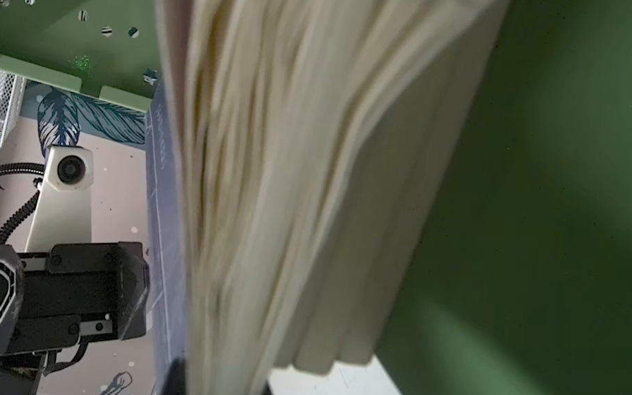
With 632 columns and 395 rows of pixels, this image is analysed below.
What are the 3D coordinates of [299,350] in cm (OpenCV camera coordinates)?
(-0.5, 3.0, 10.7)

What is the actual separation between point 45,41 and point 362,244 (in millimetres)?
225

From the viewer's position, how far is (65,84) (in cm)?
23.3

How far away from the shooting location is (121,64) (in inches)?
9.88

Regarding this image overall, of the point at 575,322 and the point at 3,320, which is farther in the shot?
the point at 3,320

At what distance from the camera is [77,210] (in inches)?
13.54

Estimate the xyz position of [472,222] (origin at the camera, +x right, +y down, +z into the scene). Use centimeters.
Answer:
(2.8, 0.3, 9.8)

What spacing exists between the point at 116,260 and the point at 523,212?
32.7cm

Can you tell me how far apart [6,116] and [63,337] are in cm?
35.7

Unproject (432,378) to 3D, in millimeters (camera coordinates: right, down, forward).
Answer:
(20, 31, 102)

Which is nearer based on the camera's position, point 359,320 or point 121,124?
point 359,320

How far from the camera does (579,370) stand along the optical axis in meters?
0.08

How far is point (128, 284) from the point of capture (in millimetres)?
335

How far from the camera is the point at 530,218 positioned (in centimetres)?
8.8

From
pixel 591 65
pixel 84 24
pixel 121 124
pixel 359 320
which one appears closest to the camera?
pixel 591 65

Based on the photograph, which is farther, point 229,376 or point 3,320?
point 3,320

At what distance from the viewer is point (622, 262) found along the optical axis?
7.5 cm

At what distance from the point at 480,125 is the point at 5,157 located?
708 mm

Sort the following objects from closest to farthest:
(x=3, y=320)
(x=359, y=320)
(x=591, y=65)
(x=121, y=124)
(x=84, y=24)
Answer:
(x=591, y=65), (x=359, y=320), (x=84, y=24), (x=3, y=320), (x=121, y=124)

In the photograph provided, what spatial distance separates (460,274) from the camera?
10.0 centimetres

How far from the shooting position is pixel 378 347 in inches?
4.56

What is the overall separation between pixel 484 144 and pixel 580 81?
2.0cm
